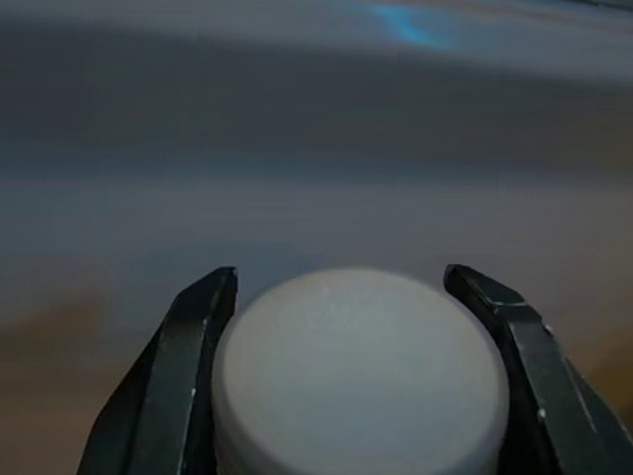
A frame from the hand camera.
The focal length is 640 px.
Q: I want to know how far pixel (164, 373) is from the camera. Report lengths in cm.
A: 7.4 cm
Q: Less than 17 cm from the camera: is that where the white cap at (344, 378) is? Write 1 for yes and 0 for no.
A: 1
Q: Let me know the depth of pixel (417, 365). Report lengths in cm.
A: 7.7 cm
